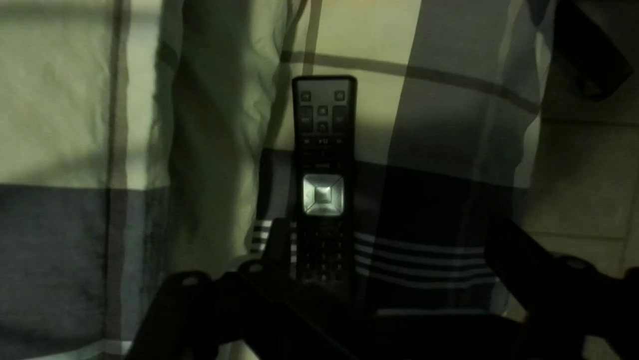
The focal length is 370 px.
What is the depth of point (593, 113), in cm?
90.6
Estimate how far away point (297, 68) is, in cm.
28.5
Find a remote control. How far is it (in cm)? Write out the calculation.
Position in the image: (323, 149)
Edge pixels: (295, 187), (353, 187)
Size in pixels = 353 - 295 = 58 px
True size ≈ 4.7 cm
Depth = focal length · true size / size in pixels = 370 · 4.7 / 58 = 30.0 cm
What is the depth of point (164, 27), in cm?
13.3
